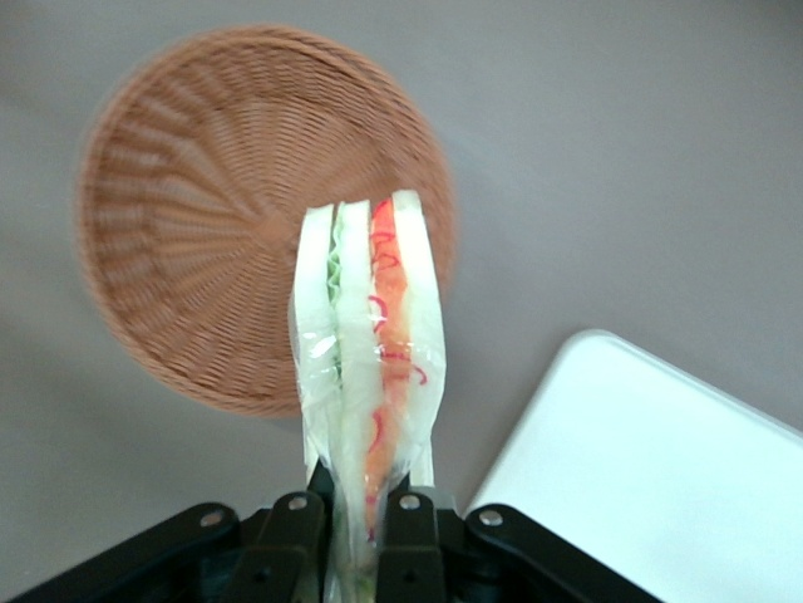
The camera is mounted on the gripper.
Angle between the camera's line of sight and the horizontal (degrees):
82
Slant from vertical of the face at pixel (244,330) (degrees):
89
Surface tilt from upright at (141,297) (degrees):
37
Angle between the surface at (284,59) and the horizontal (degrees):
59
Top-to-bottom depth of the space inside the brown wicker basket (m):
0.046
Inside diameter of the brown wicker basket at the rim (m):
0.268
